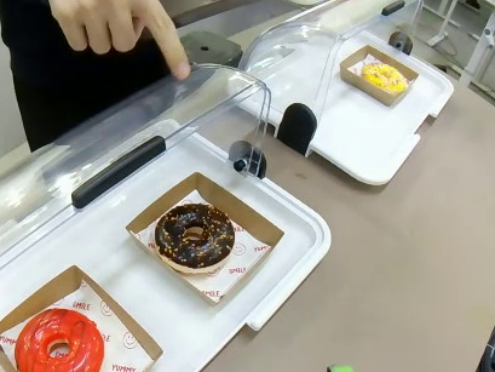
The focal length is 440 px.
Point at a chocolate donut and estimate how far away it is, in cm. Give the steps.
Pixel: (194, 233)
Endpoints: (155, 238), (234, 238)
Size in pixels = 234 - 155 = 79 px
Actual size ≈ 9.0 cm
Distance from the camera = focal length · actual size / size in pixels = 440 · 9.0 / 79 = 50.1 cm
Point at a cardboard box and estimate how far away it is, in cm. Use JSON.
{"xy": [387, 98], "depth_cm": 71.5}
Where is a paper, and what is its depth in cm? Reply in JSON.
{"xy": [125, 362], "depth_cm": 44.1}
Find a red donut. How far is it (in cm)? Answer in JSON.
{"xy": [44, 371], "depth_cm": 39.5}
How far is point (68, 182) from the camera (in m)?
0.342
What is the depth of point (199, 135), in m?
0.610
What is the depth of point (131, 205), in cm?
55.5
